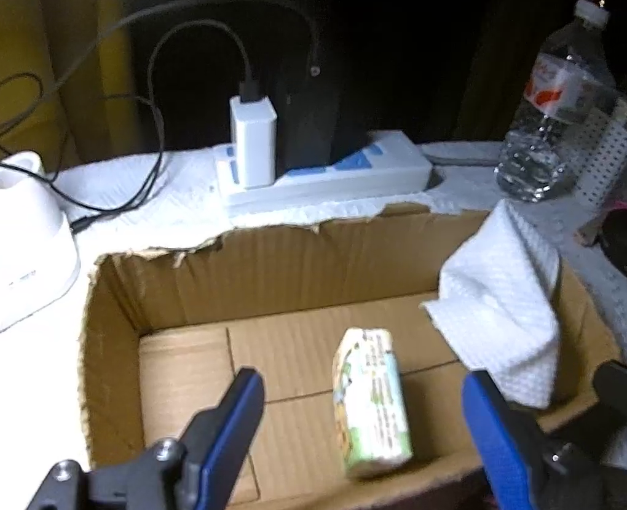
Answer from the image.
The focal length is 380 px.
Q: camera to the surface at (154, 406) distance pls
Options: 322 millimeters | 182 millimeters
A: 182 millimeters
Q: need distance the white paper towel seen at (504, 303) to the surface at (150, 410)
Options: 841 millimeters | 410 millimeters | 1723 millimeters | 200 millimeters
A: 200 millimeters
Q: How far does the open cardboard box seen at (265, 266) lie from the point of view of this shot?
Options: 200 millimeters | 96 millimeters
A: 200 millimeters
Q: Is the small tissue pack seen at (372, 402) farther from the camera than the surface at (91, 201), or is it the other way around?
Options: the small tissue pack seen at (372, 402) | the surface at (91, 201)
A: the surface at (91, 201)
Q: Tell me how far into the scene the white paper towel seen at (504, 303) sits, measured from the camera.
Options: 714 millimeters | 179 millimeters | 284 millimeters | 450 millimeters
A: 179 millimeters
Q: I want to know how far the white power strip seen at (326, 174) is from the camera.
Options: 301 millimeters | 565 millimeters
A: 301 millimeters
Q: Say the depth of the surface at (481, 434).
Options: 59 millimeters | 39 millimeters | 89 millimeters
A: 89 millimeters
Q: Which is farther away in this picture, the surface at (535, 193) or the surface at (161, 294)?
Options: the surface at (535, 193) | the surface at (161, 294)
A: the surface at (535, 193)
